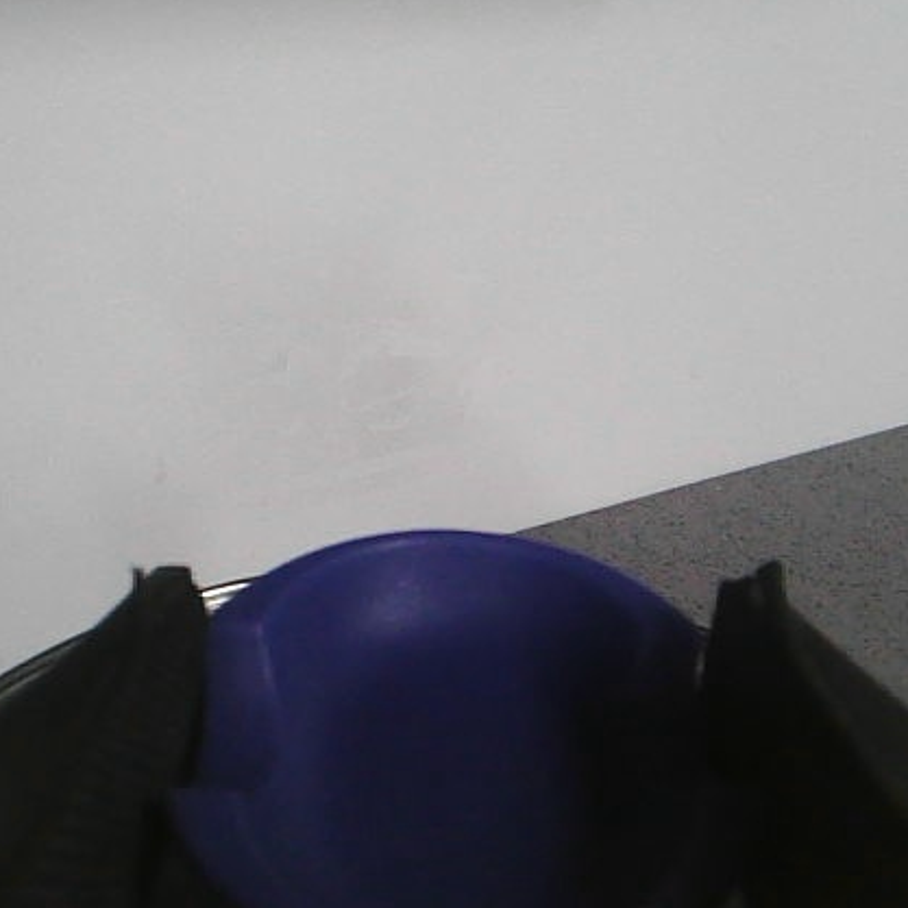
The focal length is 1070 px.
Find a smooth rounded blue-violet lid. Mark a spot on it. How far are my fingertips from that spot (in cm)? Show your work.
Where the fingertips would meet: pixel (461, 649), depth: about 11.6 cm
Smooth rounded blue-violet lid: pixel (451, 724), depth: about 11.9 cm
Ahead = object depth - fingertip depth = 11.9 - 11.6 = 0.3 cm
Right of the fingertips: about -0.1 cm
Down from the fingertips: about 0.9 cm
Straight-line distance = sqrt(ahead^2 + right^2 + down^2) = sqrt(0.3^2 + (-0.1)^2 + 0.9^2) = 1.0 cm
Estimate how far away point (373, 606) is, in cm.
12.5
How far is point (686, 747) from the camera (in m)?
0.110
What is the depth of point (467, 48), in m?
0.376
